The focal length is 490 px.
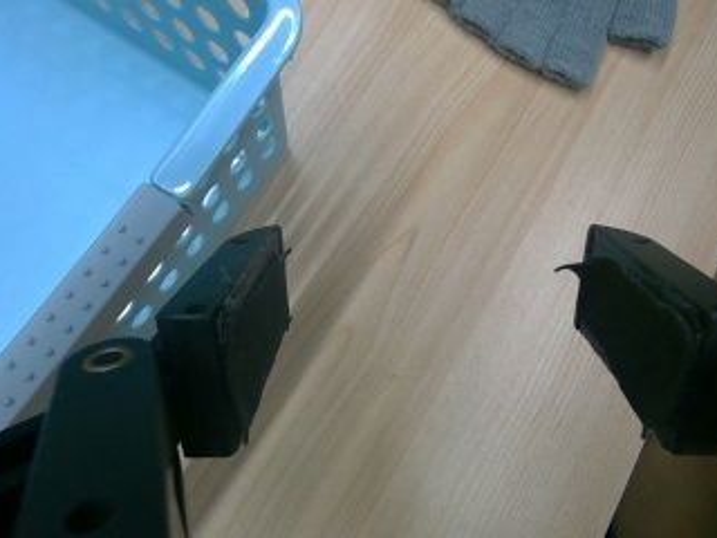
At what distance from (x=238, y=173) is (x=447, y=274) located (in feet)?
0.30

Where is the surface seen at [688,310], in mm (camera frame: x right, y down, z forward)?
(50, 6, 69)

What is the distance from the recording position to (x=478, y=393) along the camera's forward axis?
191 millimetres

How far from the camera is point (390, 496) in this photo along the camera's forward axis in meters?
0.18

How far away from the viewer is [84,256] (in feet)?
0.37

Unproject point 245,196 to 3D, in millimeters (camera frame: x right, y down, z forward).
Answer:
(-43, -28, 194)

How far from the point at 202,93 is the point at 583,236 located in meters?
0.18

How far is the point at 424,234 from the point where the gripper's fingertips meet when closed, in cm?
9.9

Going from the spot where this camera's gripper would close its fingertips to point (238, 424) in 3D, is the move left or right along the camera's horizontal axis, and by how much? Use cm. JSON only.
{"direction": "left", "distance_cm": 3.3}

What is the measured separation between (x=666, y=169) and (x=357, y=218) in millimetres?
146

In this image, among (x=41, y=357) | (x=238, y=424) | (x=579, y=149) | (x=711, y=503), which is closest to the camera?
(x=238, y=424)

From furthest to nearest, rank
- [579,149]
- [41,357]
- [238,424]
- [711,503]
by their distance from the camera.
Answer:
[579,149] → [711,503] → [41,357] → [238,424]

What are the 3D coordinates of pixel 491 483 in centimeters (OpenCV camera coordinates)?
(5.2, 8.3, 18.3)

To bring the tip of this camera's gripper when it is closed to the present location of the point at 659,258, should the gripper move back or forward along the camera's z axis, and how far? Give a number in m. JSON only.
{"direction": "back", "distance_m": 0.023}

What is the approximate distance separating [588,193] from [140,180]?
0.628ft

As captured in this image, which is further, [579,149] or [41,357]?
[579,149]

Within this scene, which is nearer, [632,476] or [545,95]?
[632,476]

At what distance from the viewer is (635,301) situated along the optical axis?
0.08m

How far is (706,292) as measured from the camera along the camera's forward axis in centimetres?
7.1

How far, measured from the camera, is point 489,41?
22.3 centimetres

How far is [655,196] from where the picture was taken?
0.693 ft

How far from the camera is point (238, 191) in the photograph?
0.18m

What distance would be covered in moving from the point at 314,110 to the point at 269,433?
13.5cm

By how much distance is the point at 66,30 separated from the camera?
0.22 m

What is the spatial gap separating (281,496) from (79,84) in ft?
0.61

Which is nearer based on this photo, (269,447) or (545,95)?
(269,447)

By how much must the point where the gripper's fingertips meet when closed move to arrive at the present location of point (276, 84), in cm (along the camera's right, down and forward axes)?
(-4.1, -5.6, 5.4)
